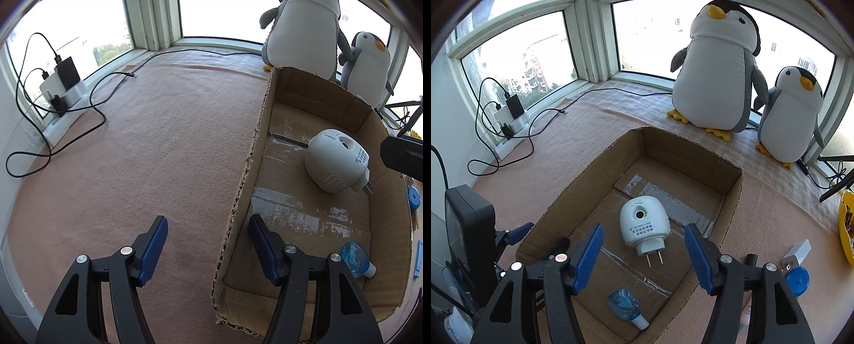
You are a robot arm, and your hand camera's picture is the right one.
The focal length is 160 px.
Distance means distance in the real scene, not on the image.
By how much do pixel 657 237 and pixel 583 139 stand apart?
10.15 inches

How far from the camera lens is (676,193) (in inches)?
9.16

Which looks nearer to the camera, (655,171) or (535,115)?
(655,171)

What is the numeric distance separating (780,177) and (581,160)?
1.303 feet

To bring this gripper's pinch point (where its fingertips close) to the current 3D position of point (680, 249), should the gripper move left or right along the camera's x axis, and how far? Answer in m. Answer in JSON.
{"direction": "right", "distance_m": 0.044}

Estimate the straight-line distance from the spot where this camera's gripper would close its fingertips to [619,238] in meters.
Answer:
0.086

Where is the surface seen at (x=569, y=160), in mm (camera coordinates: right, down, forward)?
(-141, -46, 289)

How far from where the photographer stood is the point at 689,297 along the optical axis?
0.358 ft

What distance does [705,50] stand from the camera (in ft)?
0.662

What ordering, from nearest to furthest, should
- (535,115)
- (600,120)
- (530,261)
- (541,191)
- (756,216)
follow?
(530,261), (756,216), (541,191), (600,120), (535,115)

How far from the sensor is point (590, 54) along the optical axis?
1.323 feet

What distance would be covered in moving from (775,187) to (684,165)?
190 millimetres

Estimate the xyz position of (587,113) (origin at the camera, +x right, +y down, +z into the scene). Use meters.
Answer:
(-0.145, -0.184, 0.378)

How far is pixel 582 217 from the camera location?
216 millimetres

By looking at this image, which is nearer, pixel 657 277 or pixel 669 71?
pixel 657 277

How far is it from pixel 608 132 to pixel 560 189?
153 mm

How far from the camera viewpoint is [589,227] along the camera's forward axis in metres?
0.213

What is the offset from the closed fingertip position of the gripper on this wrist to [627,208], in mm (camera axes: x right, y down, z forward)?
(-18, -11, 45)

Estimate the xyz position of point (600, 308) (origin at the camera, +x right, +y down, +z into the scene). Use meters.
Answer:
(-0.052, 0.151, 0.151)

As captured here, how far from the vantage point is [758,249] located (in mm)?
180

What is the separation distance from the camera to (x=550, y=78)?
0.399 m

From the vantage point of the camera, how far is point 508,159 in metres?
0.312

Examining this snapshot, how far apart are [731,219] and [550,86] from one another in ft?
2.005

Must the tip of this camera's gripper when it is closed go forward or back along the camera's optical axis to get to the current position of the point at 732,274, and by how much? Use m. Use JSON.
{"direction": "back", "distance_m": 0.068}

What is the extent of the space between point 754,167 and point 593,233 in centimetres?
30.0

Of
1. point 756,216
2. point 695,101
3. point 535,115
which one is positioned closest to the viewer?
point 756,216

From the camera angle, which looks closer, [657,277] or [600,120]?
[657,277]
